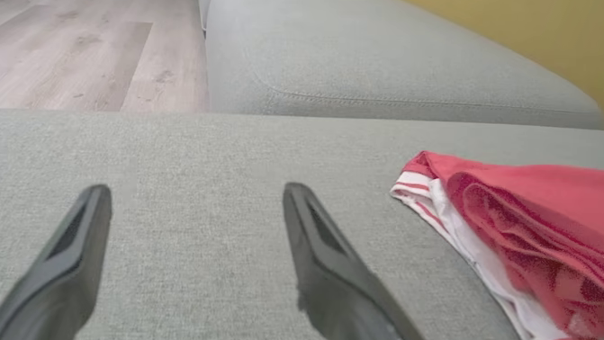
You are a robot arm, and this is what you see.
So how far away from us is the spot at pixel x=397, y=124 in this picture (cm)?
46.1
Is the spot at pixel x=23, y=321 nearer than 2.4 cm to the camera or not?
nope
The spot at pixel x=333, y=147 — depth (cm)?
37.2
